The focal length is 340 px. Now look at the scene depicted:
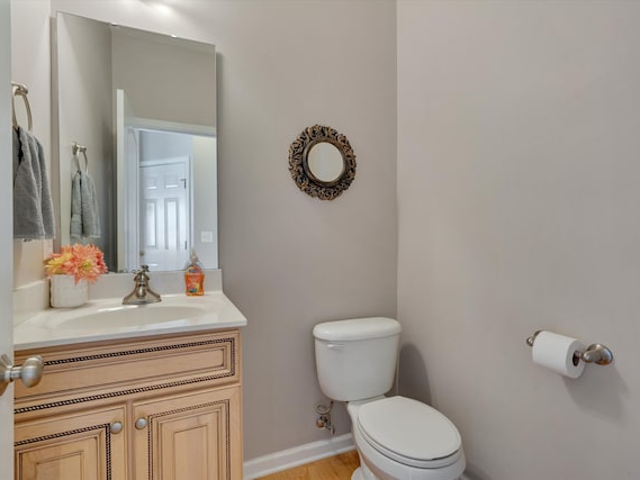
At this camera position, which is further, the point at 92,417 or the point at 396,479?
the point at 396,479

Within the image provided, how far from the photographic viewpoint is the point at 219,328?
3.60 ft

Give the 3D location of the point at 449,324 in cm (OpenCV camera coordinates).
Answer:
(62, 40, 164)

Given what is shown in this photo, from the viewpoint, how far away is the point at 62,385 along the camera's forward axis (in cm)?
91

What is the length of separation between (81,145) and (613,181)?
190 centimetres

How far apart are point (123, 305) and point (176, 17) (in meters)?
1.25

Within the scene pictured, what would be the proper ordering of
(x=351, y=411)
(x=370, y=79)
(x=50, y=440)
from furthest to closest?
(x=370, y=79), (x=351, y=411), (x=50, y=440)

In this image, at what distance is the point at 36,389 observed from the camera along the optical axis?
2.89ft

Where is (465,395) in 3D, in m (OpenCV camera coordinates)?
(0.66, 0.70, 1.56)

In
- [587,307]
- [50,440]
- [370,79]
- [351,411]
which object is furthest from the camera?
[370,79]

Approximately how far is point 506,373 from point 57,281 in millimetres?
1751

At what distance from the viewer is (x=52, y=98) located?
1.31 m

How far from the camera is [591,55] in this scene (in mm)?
1106

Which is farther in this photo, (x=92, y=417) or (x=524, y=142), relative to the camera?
(x=524, y=142)

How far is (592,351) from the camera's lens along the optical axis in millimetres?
1070

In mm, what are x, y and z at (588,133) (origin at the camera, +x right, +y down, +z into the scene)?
(863, -344, 1115)

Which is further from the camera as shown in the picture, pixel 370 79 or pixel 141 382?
pixel 370 79

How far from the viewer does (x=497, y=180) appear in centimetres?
141

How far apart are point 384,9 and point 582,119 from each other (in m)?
1.31

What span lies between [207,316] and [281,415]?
2.79 ft

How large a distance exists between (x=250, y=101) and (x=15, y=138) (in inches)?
36.5

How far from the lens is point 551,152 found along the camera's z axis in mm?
1220

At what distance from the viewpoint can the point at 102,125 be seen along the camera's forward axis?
4.62 feet
